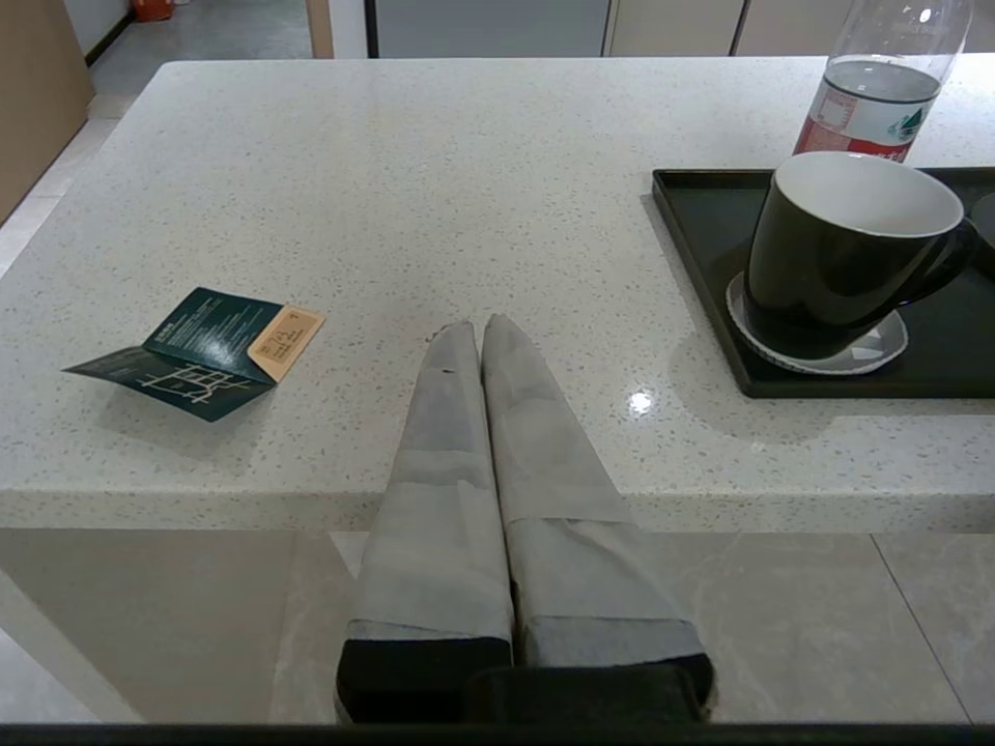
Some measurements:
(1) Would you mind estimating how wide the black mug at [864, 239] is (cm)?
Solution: 10.8 cm.
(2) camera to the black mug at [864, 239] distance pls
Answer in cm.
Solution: 33.3 cm.
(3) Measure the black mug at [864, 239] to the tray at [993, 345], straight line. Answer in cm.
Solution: 16.7 cm.
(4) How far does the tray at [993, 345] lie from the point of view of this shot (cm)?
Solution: 41.8 cm.
